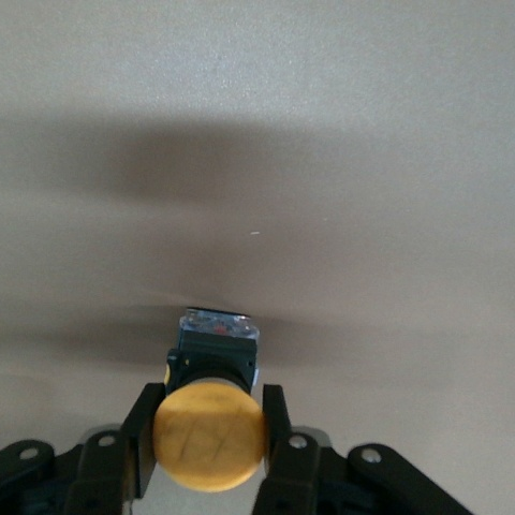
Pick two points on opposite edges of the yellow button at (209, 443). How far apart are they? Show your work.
Physical size ≈ 3.6 cm
Opposite edges: (209, 383), (209, 491)
Size in the image = 491 − 383 = 108 px
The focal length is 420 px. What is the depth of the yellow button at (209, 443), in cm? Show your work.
Depth = focal length × physical size ÷ size in the image = 420 × 3.6 ÷ 108 = 14.0 cm
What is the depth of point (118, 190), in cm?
18.3
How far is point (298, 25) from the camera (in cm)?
16.7
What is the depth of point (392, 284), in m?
0.207
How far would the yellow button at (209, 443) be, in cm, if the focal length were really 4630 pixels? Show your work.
Depth = focal length × physical size ÷ size in the image = 4630 × 3.6 ÷ 108 = 154.3 cm
